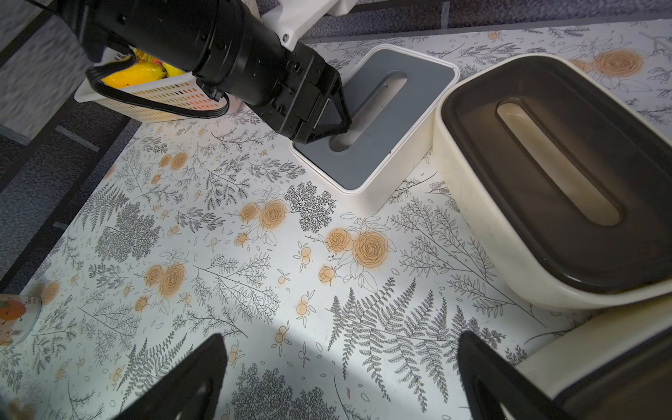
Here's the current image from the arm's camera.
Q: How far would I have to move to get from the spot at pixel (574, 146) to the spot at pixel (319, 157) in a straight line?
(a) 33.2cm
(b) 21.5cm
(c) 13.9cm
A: b
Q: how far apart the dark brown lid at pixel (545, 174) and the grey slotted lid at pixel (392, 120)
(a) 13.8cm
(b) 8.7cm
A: a
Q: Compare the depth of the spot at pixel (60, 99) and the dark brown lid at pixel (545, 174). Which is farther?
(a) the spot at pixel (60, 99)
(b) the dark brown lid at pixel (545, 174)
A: a
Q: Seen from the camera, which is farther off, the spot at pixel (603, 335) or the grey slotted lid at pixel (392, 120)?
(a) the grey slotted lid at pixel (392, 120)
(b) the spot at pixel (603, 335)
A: a
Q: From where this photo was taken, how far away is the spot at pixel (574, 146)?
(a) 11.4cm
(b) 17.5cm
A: b
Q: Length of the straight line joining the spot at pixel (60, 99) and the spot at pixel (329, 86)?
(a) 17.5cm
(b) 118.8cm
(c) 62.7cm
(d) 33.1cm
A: c
